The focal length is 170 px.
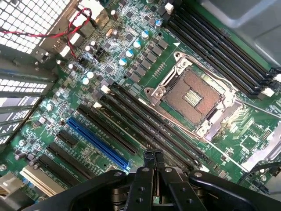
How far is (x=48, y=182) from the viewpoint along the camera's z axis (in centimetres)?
21.0

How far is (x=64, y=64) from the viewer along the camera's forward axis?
210 mm

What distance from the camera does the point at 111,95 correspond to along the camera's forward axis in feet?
0.67

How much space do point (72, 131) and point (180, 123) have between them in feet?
0.44

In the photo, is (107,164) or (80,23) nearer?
(80,23)

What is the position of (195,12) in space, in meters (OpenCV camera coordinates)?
(0.065, -0.111, 0.201)

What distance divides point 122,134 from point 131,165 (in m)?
0.04

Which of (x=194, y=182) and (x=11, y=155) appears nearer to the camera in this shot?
(x=194, y=182)

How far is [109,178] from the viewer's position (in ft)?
0.32

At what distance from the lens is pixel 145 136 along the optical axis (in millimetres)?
214

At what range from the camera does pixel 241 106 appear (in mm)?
209

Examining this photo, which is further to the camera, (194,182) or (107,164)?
(107,164)

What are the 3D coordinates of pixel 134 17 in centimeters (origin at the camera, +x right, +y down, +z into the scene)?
(-0.7, -10.9, 20.6)

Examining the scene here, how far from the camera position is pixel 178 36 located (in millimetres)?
202

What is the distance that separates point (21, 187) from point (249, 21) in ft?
1.08

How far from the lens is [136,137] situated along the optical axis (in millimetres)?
212

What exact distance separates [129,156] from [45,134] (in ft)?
0.36

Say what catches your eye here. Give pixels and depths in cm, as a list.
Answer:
- empty processor socket (193, 95): 21.0 cm
